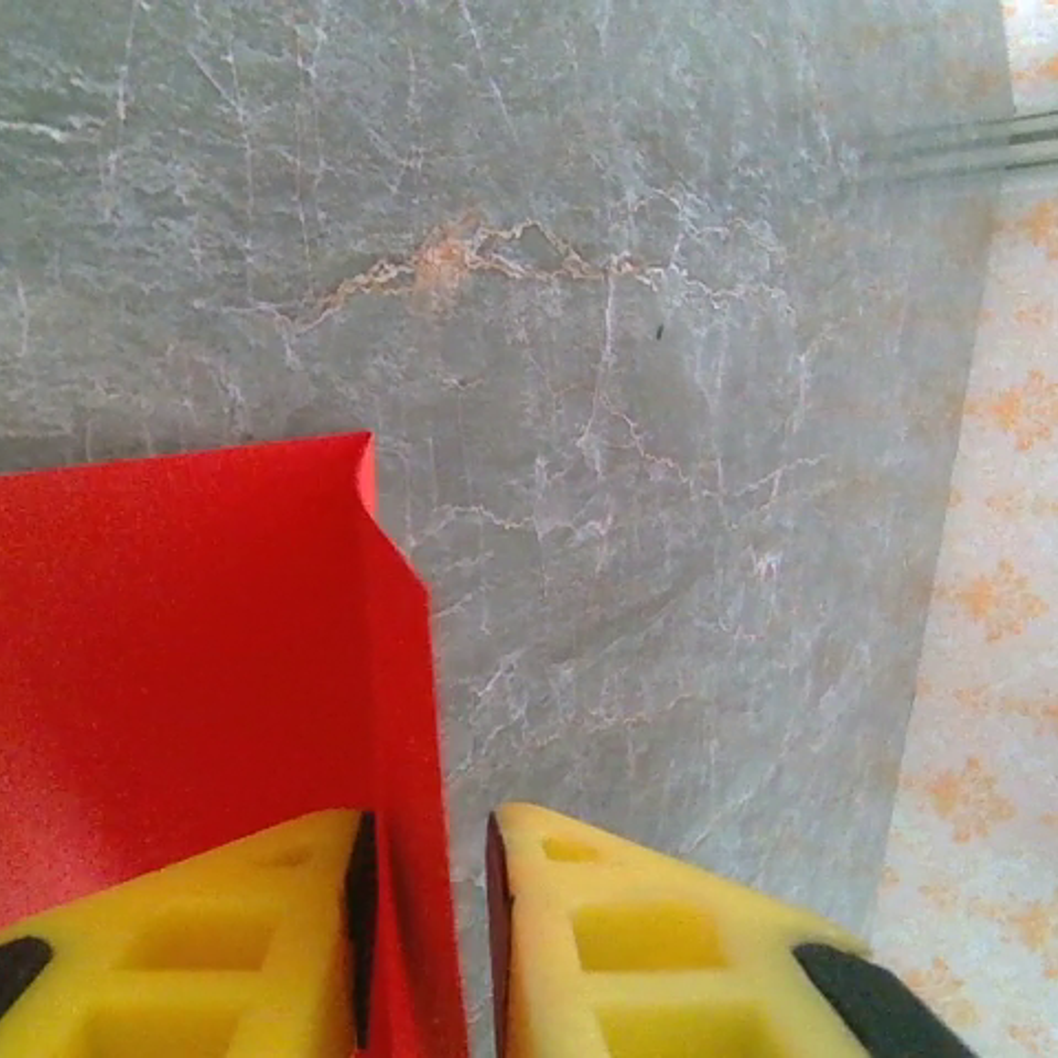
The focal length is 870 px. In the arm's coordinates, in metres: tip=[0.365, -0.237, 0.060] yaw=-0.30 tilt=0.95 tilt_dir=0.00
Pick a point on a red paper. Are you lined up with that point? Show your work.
Red paper: pixel (18, 693)
Where the gripper would land if lowered vertically: (207, 756)
Gap right in the image ~ -0.022 m
Gap up in the image ~ 0.015 m
Image right, in the arm's axes = (cos(yaw), sin(yaw)) = (cos(-0.30), sin(-0.30)) = (0.955, -0.296)
Image up, in the arm's axes = (-sin(yaw), cos(yaw)) = (0.296, 0.955)
Move = gap right * image right + gap up * image up = -0.022 * (0.955, -0.296) + 0.015 * (0.296, 0.955) = (-0.017, 0.021) m
New position = tip + move = (0.365, -0.237) + (-0.017, 0.021) = (0.348, -0.216) m
Length of the move = sqrt((-0.017)**2 + 0.021**2) = 0.027 m
Lined up (within 0.02 m)? 0.027 >= 0.02, so no
